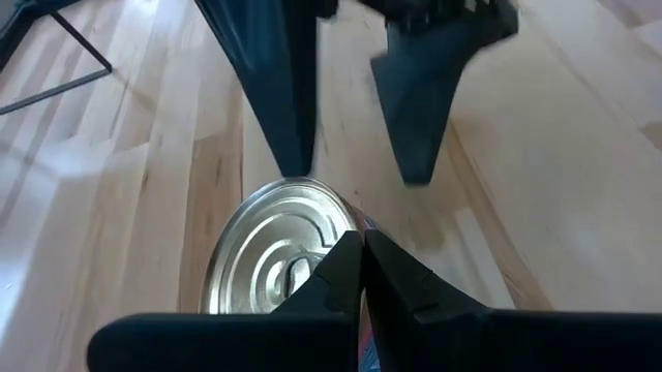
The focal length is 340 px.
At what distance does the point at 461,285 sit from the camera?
0.521ft

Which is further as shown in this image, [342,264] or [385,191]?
[385,191]

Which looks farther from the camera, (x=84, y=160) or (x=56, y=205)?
(x=84, y=160)

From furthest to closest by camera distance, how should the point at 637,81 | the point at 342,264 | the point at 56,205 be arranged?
the point at 56,205
the point at 637,81
the point at 342,264

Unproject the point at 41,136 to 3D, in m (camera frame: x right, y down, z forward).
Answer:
(-0.297, -0.053, 0.337)

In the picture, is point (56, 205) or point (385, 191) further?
point (56, 205)

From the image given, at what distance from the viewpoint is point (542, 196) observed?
170 mm

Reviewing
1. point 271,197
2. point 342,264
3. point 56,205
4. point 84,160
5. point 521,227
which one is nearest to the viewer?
point 342,264

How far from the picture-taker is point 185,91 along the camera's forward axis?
12.13 inches

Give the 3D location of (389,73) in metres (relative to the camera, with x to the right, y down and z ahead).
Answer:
(0.028, -0.057, 0.165)

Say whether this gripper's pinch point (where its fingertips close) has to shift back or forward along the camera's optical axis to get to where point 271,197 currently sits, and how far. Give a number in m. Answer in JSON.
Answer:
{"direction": "forward", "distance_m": 0.026}

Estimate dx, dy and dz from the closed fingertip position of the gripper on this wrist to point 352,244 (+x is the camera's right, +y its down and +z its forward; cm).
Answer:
(-0.5, -0.4, -1.6)

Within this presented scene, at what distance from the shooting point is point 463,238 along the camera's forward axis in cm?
17.0

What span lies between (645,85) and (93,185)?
0.387 meters

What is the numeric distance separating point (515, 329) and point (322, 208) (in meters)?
0.095

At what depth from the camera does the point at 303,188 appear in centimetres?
13.2

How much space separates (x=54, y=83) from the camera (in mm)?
394

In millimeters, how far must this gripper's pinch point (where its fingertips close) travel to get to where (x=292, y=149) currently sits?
39

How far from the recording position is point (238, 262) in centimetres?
13.3

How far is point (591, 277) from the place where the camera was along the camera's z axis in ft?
0.479

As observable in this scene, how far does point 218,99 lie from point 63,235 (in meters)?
0.159

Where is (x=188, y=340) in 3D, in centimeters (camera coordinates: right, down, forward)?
(-1.5, 1.6, 3.5)

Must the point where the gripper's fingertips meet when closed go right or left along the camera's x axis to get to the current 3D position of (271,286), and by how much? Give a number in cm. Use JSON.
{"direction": "left", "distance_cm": 3.3}

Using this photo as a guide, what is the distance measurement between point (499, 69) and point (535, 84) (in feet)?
0.083

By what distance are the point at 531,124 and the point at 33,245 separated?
0.361 meters

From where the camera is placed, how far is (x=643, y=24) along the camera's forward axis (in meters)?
0.207
